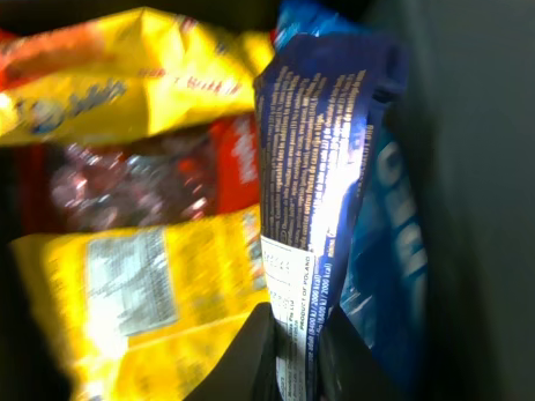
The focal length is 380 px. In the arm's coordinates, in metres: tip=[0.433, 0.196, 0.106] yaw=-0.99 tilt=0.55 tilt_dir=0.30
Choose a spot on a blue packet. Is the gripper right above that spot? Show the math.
Blue packet: pixel (384, 286)
Going straight down, the gripper lands at: (294, 328)
Gap right in the picture ≈ 0.046 m
Gap up in the picture ≈ 0.002 m
Picture right, in the arm's axes = (cos(yaw), sin(yaw)) = (cos(-0.99), sin(-0.99)) = (0.549, -0.836)
Picture up, in the arm's axes = (-sin(yaw), cos(yaw)) = (0.836, 0.549)
Move = gap right * picture right + gap up * picture up = 0.046 * (0.549, -0.836) + 0.002 * (0.836, 0.549) = (0.027, -0.037) m
New position = tip + move = (0.433, 0.196) + (0.027, -0.037) = (0.460, 0.159) m
Distance to move = sqrt(0.027^2 + (-0.037)^2) = 0.046 m
Lined up (within 0.02 m)? 0.046 >= 0.02, so no
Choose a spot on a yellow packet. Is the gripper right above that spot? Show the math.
Yellow packet: pixel (132, 75)
Going straight down, the gripper lands at: (294, 328)
Gap right in the picture ≈ -0.054 m
Gap up in the picture ≈ 0.082 m
Picture right, in the arm's axes = (cos(yaw), sin(yaw)) = (cos(-0.99), sin(-0.99)) = (0.549, -0.836)
Picture up, in the arm's axes = (-sin(yaw), cos(yaw)) = (0.836, 0.549)
Move = gap right * picture right + gap up * picture up = -0.054 * (0.549, -0.836) + 0.082 * (0.836, 0.549) = (0.039, 0.090) m
New position = tip + move = (0.433, 0.196) + (0.039, 0.090) = (0.472, 0.286) m
Distance to move = sqrt(0.039^2 + 0.090^2) = 0.098 m
Lined up (within 0.02 m)? 0.098 >= 0.02, so no
